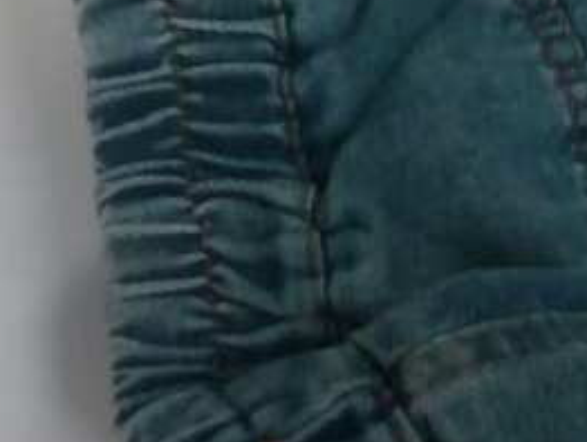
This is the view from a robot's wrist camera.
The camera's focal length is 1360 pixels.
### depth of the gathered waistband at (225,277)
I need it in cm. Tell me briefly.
27.2 cm from the camera.

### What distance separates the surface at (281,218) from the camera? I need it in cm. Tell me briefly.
Somewhere near 27.6 cm.

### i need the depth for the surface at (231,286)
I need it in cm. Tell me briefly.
Close to 27.1 cm.

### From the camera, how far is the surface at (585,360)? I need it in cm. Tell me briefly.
Close to 25.8 cm.

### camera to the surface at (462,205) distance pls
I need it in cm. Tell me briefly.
Around 27.4 cm.

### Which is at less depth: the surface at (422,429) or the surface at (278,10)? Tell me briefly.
The surface at (422,429) is closer to the camera.

